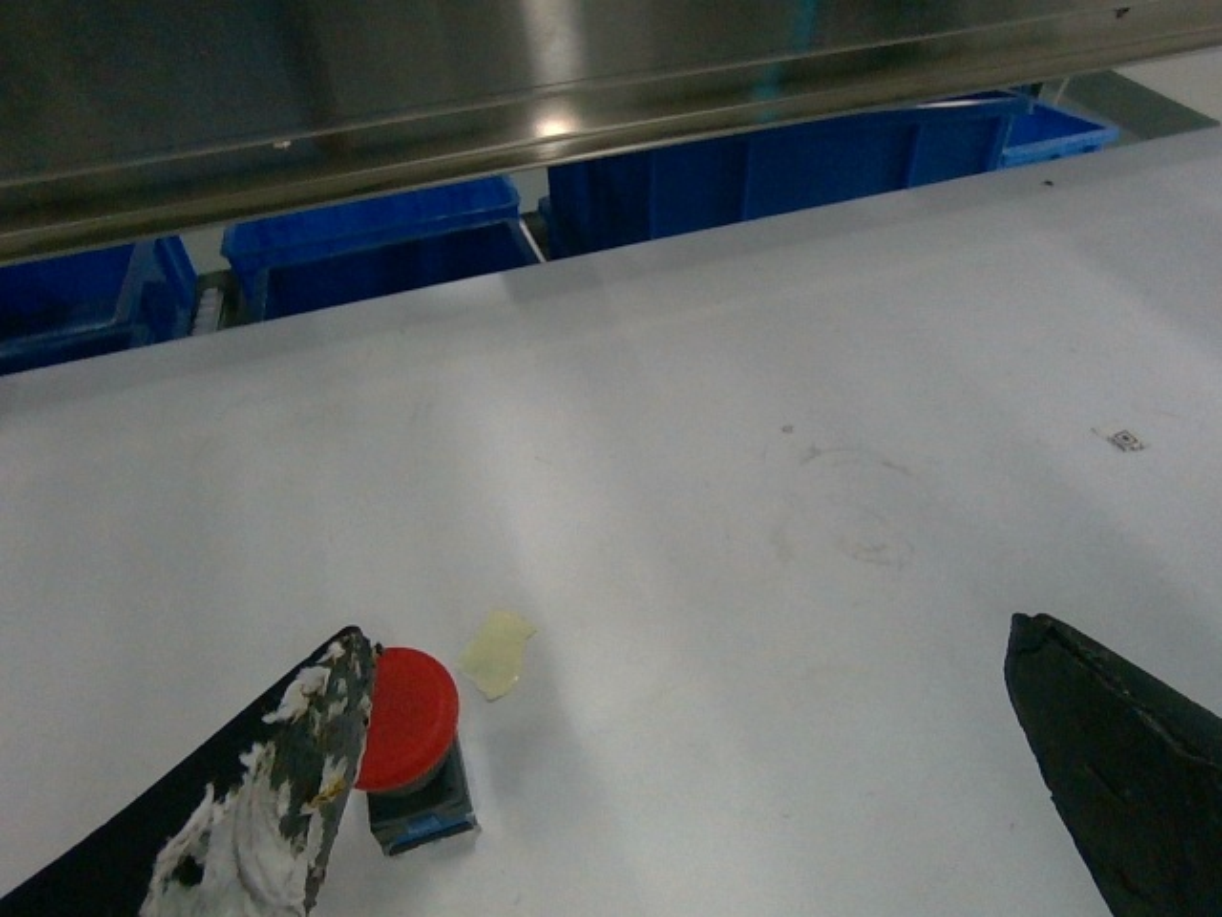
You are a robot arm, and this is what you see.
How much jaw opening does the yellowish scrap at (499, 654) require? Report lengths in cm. About 2.3 cm across.
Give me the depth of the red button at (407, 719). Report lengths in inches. Approximately 7.8 in.
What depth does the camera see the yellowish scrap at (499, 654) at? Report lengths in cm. I'd estimate 28.9 cm.
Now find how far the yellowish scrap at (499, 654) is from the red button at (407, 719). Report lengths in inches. Roughly 3.6 in.
